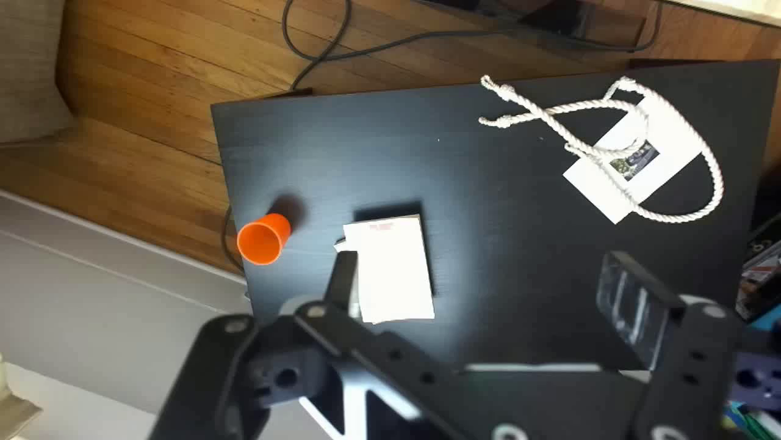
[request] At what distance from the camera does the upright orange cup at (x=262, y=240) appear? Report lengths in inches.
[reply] About 32.3 inches
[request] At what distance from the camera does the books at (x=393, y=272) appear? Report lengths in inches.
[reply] About 32.6 inches
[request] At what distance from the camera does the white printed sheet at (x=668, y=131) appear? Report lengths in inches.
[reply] About 27.8 inches
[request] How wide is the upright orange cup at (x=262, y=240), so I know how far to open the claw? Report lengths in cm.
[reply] About 9.9 centimeters
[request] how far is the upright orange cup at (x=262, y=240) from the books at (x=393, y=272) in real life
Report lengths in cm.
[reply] About 24.7 centimeters
